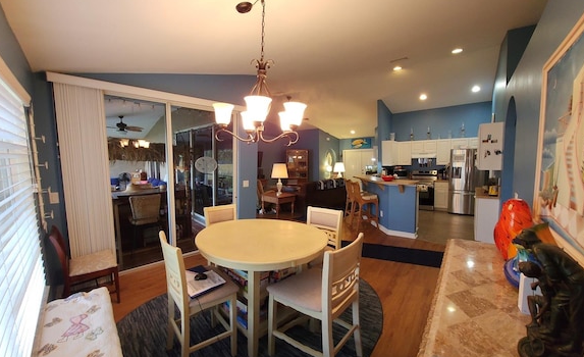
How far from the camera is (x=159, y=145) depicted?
3.28 meters

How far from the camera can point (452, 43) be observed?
9.98 ft

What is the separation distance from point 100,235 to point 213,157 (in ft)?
5.65

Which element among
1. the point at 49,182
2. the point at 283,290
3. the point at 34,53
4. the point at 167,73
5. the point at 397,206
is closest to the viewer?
the point at 283,290

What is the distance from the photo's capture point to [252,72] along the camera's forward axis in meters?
3.69

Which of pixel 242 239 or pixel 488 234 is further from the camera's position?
pixel 488 234

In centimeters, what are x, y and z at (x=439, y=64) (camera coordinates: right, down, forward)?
(247, -189, 418)

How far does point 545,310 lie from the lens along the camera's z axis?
2.38ft

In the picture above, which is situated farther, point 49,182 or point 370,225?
point 370,225

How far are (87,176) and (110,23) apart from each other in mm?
1610

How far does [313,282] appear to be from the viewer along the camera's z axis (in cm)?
178

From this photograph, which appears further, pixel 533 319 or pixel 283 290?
pixel 283 290

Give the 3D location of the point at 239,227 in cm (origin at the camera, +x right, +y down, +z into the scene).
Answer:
(-47, 45, 226)

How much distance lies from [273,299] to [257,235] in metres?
0.52

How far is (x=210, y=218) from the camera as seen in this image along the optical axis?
259 centimetres

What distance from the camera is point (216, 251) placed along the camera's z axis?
65.6 inches

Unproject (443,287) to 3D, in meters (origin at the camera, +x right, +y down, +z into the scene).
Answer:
(0.72, 0.52, 1.16)

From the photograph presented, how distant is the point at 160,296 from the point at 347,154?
866 centimetres

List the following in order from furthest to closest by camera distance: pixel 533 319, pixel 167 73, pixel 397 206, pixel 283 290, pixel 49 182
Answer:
pixel 397 206
pixel 167 73
pixel 49 182
pixel 283 290
pixel 533 319

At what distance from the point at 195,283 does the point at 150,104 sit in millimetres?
2450

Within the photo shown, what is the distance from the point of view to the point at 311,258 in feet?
5.38

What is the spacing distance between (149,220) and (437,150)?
6.80 meters

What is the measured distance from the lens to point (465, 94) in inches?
228
